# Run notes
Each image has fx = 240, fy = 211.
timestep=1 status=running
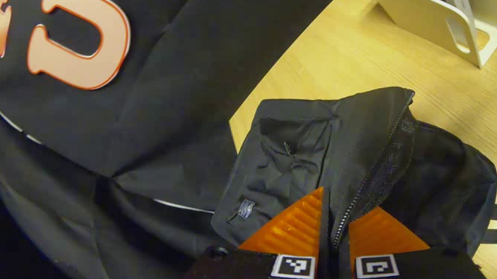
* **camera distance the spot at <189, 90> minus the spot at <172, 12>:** 8.1 inches
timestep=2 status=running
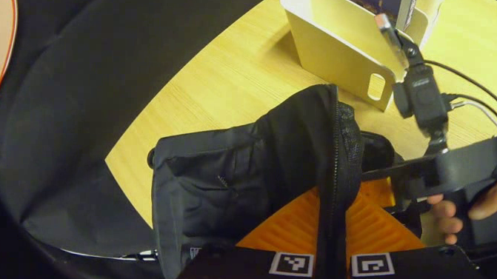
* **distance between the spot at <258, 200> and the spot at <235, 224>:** 2.2 inches
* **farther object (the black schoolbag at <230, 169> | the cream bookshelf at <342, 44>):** the black schoolbag
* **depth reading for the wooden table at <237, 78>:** 20.9 inches
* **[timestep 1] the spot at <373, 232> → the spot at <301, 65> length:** 21.6 inches
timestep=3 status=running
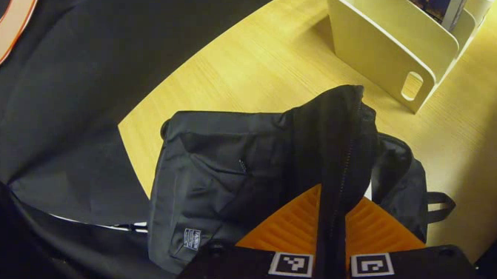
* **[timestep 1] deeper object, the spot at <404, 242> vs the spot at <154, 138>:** the spot at <154, 138>
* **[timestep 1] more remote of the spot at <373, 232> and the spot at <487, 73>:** the spot at <487, 73>
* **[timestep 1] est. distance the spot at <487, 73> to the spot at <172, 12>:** 25.0 inches
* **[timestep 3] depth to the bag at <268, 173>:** 13.7 inches
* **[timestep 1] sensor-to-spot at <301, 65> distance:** 22.2 inches
